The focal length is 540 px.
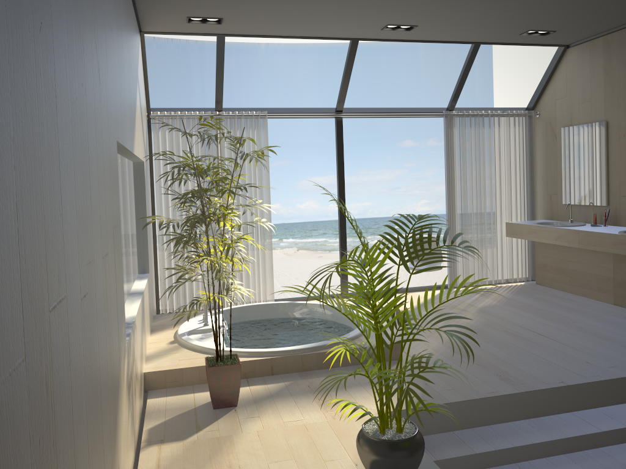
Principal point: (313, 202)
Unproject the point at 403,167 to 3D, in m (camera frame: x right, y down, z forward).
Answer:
(2.79, -1.06, 16.61)

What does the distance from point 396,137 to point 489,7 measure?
474 inches

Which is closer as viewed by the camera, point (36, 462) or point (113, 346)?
point (36, 462)

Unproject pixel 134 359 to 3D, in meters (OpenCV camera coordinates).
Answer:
(-0.96, 0.85, 2.91)

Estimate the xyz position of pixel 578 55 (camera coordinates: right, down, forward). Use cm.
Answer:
(289, -160, 589)

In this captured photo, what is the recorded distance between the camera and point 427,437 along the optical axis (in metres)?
3.13

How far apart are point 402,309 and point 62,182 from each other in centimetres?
462

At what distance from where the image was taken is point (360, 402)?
3250 mm

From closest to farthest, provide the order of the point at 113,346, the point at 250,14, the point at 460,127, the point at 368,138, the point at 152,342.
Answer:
the point at 113,346 → the point at 152,342 → the point at 250,14 → the point at 460,127 → the point at 368,138

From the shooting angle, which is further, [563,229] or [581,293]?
[581,293]

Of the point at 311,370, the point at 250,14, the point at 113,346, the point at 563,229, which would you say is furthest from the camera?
the point at 563,229

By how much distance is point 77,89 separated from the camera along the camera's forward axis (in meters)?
1.54

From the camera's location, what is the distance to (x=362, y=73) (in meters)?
16.5

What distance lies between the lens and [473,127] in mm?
6378

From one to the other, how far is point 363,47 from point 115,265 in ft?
50.0

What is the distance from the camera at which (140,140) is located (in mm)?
4262

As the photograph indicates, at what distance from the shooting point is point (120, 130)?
274 centimetres

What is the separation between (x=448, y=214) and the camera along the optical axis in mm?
6338

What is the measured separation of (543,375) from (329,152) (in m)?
13.3

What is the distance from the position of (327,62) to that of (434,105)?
3.51 m

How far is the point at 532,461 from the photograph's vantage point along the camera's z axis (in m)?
3.01

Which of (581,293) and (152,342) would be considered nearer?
(152,342)

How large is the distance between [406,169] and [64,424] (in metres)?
15.9
